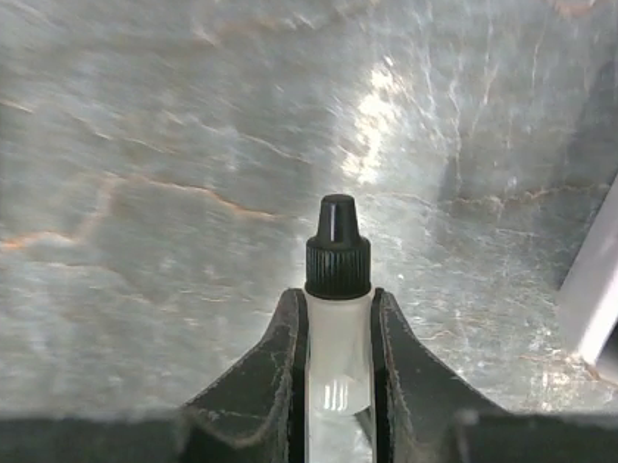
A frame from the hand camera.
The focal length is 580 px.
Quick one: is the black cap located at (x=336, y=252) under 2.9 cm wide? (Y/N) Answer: Y
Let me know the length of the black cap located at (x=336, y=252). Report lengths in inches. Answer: 1.0
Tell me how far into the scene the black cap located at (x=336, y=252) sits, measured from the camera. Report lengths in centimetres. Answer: 13.7
